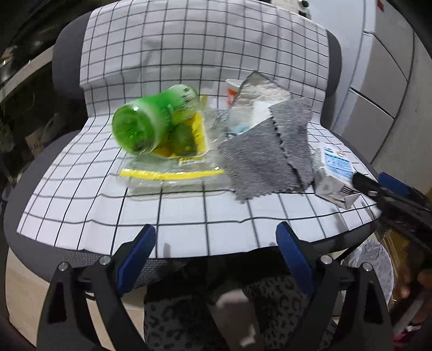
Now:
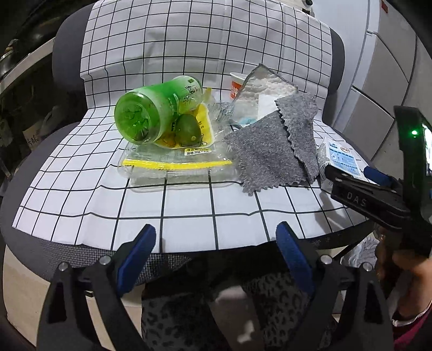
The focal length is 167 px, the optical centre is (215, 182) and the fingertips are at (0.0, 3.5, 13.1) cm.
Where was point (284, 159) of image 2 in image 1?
[276, 166]
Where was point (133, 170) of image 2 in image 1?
[131, 180]
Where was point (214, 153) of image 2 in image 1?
[207, 162]
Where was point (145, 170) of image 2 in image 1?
[142, 180]
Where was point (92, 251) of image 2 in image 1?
[93, 256]
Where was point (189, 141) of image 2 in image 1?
[183, 151]
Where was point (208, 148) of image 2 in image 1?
[202, 158]
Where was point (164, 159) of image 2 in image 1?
[160, 169]
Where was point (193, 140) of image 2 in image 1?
[187, 150]
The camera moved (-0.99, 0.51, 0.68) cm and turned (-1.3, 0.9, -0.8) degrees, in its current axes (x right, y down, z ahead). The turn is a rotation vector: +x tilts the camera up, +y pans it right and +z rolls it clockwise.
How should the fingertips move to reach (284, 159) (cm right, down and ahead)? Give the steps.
Same point in image 1: (276, 166)
Lens distortion: too large to triangulate
Depth: about 18.4 cm
Right of the camera: about 8.1 cm
Down from the camera: about -2.7 cm
Offset = (right, down, depth) - fingertips = (8.1, -2.7, 18.4) - (0.0, 3.5, 13.1) = (8.1, -6.2, 5.3) cm
Would closing now pinch that exact spot? no
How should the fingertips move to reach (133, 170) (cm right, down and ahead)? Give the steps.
Same point in image 1: (131, 180)
Lens distortion: small
Corrected for the turn = (131, 180) rotated by (1.3, -0.9, 0.8) degrees = (128, 175)
Parallax in x = 128 - 133 = -5 px, too small to triangulate
Depth: about 15.3 cm
Right of the camera: about -8.2 cm
Down from the camera: about -1.1 cm
Offset = (right, down, depth) - fingertips = (-8.2, -1.1, 15.3) - (0.0, 3.5, 13.1) = (-8.2, -4.6, 2.2) cm
Would closing now pinch that exact spot? no
